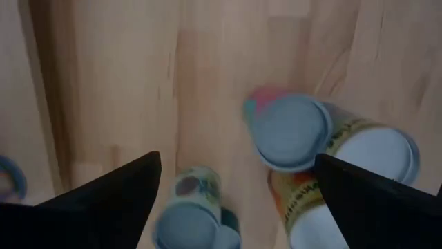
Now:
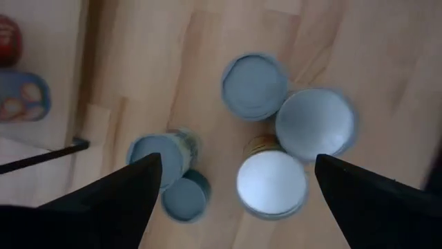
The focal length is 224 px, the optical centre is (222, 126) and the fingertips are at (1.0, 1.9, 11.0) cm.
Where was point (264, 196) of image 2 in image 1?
out of view
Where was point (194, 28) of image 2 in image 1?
[184, 53]
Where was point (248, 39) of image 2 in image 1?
[255, 59]
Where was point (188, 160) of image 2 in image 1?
[219, 211]
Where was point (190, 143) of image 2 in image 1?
[214, 191]
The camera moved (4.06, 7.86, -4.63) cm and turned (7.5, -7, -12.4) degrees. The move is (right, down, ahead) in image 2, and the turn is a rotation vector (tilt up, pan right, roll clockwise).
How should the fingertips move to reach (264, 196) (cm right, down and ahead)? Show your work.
Match in image 1: out of view, so can't triangulate
Depth by eye ≈ 20.1 cm
Right of the camera = (x − centre x) × depth / focal length = (264 − 222) × 20.1 / 224 = 3.8 cm
Down from the camera = (y − centre y) × depth / focal length = (196 − 126) × 20.1 / 224 = 6.3 cm
From the fingertips = (right, down, depth) − fingertips = (3.8, 6.3, 20.1) − (1.0, 1.9, 11.0) = (2.8, 4.4, 9.1) cm
If I closed now, would that point be between the fingertips? no
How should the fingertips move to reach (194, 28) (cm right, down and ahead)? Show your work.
Match in image 1: (184, 53)
Lens distortion: small
With the camera's turn undone = (184, 53) rotated by (-7.5, 7, 12.4) degrees = (225, 81)
Parallax in y = 81 − 28 = 53 px
Pixels from centre = 81 − 126 = -45 px
Depth = (focal length × move down − pixels from centre × move ahead) / parallax = (224 × 7.86 − (-45) × (-4.63)) / 53 = (1760.64 − 208.35) / 53 = 1552.29 / 53 = 29.3 cm
Right of the camera = (x − centre x) × depth / focal length = (194 − 222) × 29.3 / 224 = -3.7 cm
Down from the camera = (y − centre y) × depth / focal length = (28 − 126) × 29.3 / 224 = -12.8 cm
From the fingertips = (right, down, depth) − fingertips = (-3.7, -12.8, 29.3) − (1.0, 1.9, 11.0) = (-4.7, -14.7, 18.3) cm
If I closed now, would that point be between the fingertips? no
